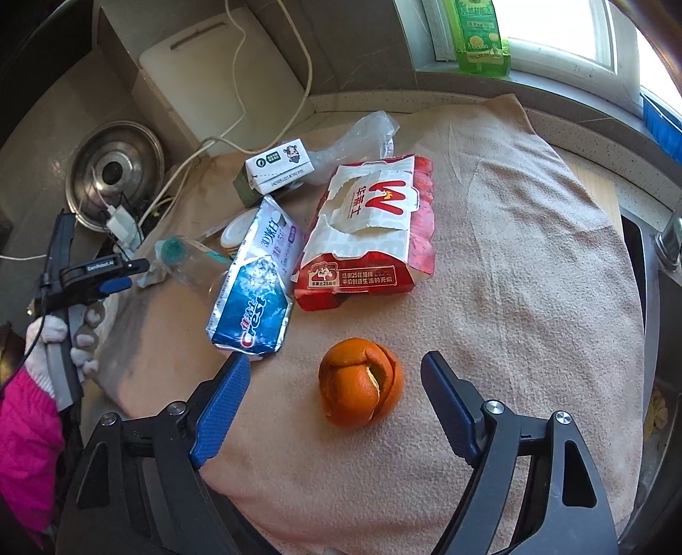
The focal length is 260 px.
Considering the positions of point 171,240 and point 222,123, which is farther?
point 222,123

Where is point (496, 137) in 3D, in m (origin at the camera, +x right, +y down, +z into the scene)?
(0.200, -0.182, 0.245)

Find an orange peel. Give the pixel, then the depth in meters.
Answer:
(360, 389), 0.119 meters

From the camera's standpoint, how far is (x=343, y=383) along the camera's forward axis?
0.405ft

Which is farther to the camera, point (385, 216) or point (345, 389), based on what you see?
point (385, 216)

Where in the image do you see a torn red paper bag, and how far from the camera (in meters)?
(371,230), 0.178 meters

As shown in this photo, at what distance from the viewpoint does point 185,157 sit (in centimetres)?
51.8

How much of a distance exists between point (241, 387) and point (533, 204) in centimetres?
25.9

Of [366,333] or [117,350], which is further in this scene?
[117,350]

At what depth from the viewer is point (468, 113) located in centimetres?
28.9

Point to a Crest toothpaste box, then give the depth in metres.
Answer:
(255, 294), 0.192 metres

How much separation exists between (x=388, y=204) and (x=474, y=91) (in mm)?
323

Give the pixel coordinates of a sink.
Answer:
(657,299)

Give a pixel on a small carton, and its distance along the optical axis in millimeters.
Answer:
[277,170], 236 millimeters

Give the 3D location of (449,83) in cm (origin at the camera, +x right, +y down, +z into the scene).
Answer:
(18.6, -32.8, 30.8)

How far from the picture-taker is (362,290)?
0.166 meters

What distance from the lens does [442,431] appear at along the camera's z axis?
0.394 feet

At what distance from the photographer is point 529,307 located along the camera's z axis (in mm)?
137

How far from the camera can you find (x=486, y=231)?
0.182m

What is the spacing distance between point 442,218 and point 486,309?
91mm

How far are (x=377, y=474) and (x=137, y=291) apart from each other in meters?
0.417

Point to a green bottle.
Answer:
[481,33]

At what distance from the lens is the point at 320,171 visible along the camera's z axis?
283mm
